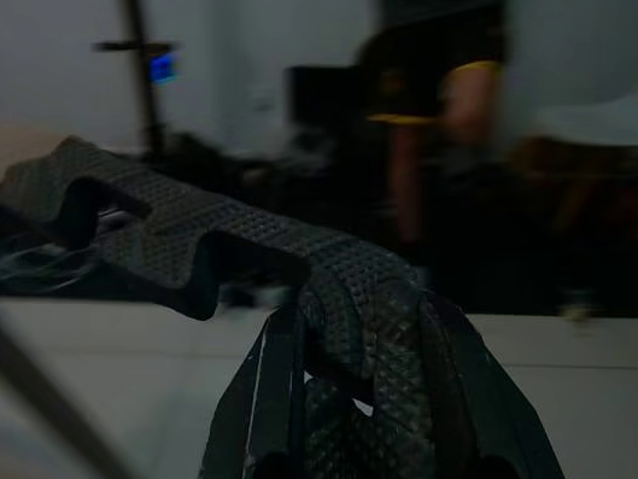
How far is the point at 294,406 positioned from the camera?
0.073 m

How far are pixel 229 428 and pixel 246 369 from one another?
12mm

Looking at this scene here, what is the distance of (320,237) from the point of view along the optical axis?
4.43 inches

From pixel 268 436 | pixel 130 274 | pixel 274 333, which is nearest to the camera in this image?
pixel 268 436

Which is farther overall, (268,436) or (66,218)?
(66,218)

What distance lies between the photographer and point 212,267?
12.3 cm

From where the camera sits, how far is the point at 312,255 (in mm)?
108

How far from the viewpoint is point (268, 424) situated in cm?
6.9

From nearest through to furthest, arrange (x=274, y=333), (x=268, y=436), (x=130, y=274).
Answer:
(x=268, y=436) → (x=274, y=333) → (x=130, y=274)

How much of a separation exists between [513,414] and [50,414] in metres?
0.680

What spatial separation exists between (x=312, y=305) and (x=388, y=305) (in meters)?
0.015

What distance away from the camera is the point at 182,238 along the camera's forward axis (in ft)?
0.389

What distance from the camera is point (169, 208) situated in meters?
0.125

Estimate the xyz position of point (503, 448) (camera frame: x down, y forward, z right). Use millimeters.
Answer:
(28, 64, 24)

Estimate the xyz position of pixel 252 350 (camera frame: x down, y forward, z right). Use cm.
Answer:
(2.0, 8.7, -1.2)

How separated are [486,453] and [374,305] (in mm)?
38

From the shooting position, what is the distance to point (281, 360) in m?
0.080

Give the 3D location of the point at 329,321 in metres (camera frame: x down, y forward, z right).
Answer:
(0.016, 0.096, 0.002)

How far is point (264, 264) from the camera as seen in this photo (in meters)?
0.118

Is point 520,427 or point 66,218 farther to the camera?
point 66,218
